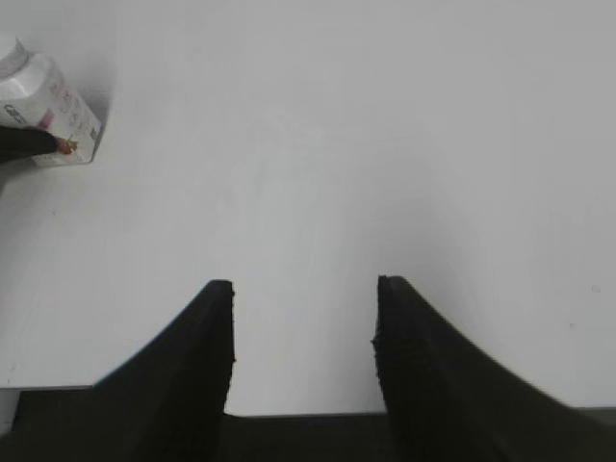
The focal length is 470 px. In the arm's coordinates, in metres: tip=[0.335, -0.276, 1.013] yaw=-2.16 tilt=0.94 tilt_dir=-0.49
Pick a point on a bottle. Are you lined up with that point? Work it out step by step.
Bottle: pixel (37, 100)
Spot straight below the gripper: (345, 416)
Offset right in the picture ≈ -0.240 m
Offset up in the picture ≈ 0.241 m
Picture right, in the arm's axes = (cos(yaw), sin(yaw)) = (cos(-2.16), sin(-2.16)) = (-0.556, -0.831)
Picture up, in the arm's axes = (-sin(yaw), cos(yaw)) = (0.831, -0.556)
Move = offset right · picture right + offset up · picture up = -0.240 · (-0.556, -0.831) + 0.241 · (0.831, -0.556) = (0.334, 0.065) m
Target = tip + move = (0.335, -0.276) + (0.334, 0.065) = (0.669, -0.211) m
Length of the move = √(0.334² + 0.065²) = 0.340 m
Lined up (within 0.02 m)? 0.340 ≥ 0.02, so no
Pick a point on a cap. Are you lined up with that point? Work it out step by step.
Cap: pixel (13, 55)
Spot straight below the gripper: (345, 416)
Offset right in the picture ≈ -0.247 m
Offset up in the picture ≈ 0.263 m
Picture right, in the arm's axes = (cos(yaw), sin(yaw)) = (cos(-2.16), sin(-2.16)) = (-0.556, -0.831)
Picture up, in the arm's axes = (-sin(yaw), cos(yaw)) = (0.831, -0.556)
Move = offset right · picture right + offset up · picture up = -0.247 · (-0.556, -0.831) + 0.263 · (0.831, -0.556) = (0.356, 0.059) m
Target = tip + move = (0.335, -0.276) + (0.356, 0.059) = (0.691, -0.217) m
Length of the move = √(0.356² + 0.059²) = 0.361 m
Lined up (within 0.02 m)? 0.361 ≥ 0.02, so no
